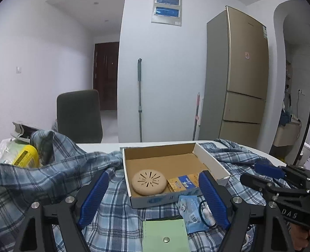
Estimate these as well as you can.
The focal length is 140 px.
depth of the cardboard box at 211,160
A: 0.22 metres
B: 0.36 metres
B
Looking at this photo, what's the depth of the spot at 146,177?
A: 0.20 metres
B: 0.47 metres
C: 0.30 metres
C
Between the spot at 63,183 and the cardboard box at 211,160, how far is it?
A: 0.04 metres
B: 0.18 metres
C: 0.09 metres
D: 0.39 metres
D
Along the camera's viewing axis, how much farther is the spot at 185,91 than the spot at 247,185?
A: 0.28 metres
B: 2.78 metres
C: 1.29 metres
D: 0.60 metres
C
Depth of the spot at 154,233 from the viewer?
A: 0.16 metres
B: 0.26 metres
A
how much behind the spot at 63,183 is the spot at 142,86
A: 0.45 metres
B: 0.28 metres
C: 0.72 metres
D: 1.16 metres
D
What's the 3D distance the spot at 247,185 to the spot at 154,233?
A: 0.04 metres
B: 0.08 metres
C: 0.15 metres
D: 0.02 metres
C
